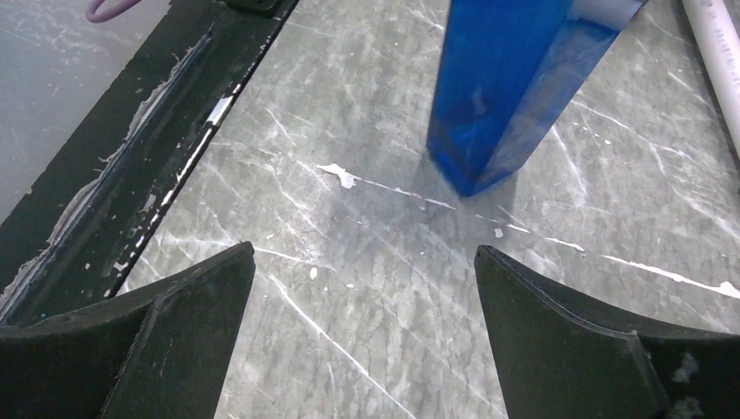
**After rotating the image a quarter turn to the left, would the blue bottle at 525,47 sit below or above the white pipe at 716,34?**
below

**Suppose someone stood far beyond both objects, looking straight back toward the camera. Which would be farther from them, the blue bottle at 525,47 or the white pipe at 716,34?**
the blue bottle

**To widen the gap between the blue bottle at 525,47 and the white pipe at 716,34 by nudging only the white pipe at 716,34, which side of the white pipe at 716,34 do you touch, left or right, in the camera's view?**
left

**Suppose both were swapped for identical balls at the same spots. Which ball would appear larger, the white pipe at 716,34 or the blue bottle at 525,47?**
the blue bottle

